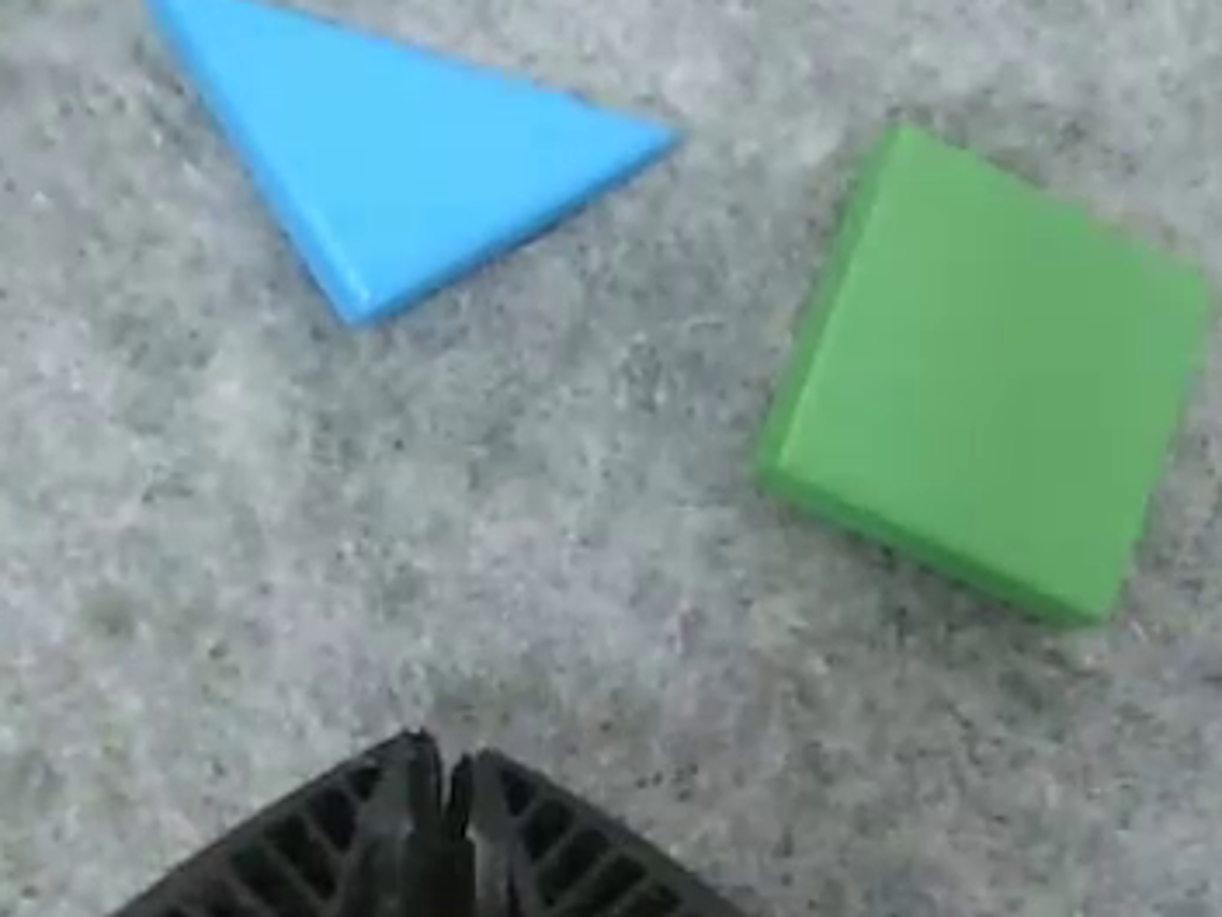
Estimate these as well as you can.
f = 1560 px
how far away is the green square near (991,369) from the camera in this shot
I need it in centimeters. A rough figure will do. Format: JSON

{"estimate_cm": 14}

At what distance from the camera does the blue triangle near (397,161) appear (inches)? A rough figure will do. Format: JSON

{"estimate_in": 5}

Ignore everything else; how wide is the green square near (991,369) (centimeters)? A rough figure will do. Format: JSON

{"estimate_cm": 4}

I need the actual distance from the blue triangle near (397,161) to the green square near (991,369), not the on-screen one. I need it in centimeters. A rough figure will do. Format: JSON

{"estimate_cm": 6}

